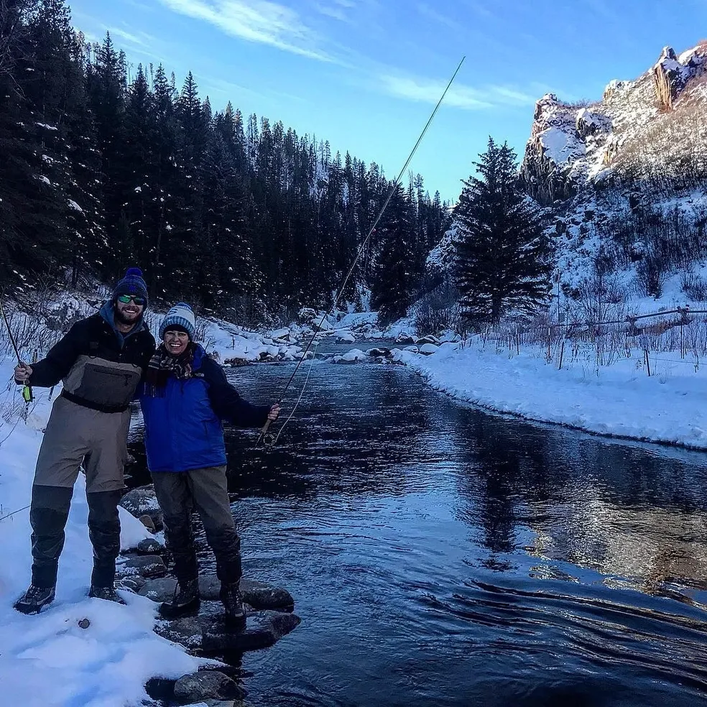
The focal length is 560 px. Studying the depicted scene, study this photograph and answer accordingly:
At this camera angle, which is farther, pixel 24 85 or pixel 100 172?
pixel 100 172

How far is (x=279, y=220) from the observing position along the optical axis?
71.4 metres

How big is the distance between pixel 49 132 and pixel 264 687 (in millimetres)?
24204

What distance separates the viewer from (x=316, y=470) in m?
8.79

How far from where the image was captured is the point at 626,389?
12328 mm

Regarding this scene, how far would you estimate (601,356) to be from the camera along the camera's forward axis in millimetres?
15016

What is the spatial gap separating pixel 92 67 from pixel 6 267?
4367cm

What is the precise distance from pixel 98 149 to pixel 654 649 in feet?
120

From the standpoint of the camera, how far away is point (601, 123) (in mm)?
59562

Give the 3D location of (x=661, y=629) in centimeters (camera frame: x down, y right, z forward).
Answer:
(197, 220, 399)

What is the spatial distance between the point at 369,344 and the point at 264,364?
12424mm

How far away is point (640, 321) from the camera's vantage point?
69.9 feet

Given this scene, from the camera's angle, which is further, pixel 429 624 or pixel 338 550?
pixel 338 550

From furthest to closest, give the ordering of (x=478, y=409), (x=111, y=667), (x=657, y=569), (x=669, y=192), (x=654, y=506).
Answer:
(x=669, y=192), (x=478, y=409), (x=654, y=506), (x=657, y=569), (x=111, y=667)

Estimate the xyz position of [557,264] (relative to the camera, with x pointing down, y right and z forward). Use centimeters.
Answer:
(-668, 1521, 4181)

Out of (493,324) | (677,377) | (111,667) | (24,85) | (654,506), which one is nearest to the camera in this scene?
(111,667)

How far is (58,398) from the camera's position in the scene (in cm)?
380

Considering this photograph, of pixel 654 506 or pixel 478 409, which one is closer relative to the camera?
pixel 654 506

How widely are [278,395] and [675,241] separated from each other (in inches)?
1197

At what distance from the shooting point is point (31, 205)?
1989 centimetres

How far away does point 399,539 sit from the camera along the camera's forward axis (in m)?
5.98

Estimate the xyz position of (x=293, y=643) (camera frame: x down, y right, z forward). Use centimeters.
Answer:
(205, -42, 395)

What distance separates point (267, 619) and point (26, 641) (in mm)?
1587
